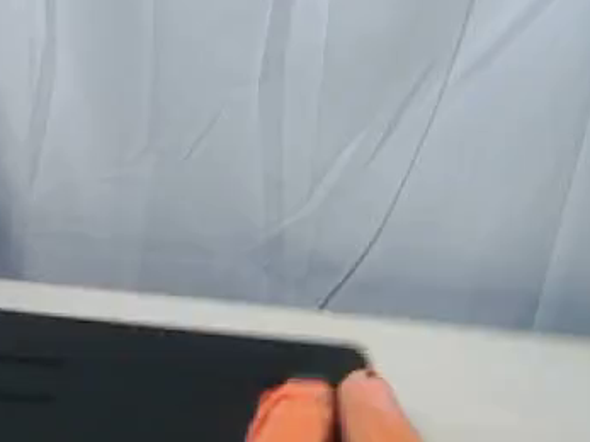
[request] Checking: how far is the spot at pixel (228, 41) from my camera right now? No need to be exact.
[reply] It's about 71 centimetres away.
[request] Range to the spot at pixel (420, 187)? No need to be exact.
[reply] The camera is 79 centimetres from the spot at pixel (420, 187).
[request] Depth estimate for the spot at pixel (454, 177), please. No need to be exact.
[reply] Around 79 centimetres.
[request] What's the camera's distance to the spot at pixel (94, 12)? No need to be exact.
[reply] It's 69 centimetres away.
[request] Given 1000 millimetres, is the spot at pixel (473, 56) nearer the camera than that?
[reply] Yes
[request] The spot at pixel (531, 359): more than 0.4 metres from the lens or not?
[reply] Yes
